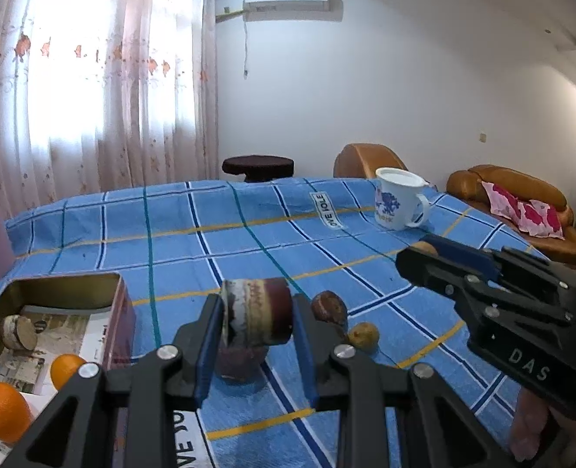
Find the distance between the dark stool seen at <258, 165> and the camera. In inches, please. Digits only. 81.1
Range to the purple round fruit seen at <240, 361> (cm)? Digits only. 16.2
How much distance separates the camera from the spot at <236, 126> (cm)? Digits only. 245.3
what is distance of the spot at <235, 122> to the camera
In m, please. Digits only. 2.440
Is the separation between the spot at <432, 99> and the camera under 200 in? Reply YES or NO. YES
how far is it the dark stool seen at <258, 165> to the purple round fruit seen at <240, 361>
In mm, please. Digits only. 2009
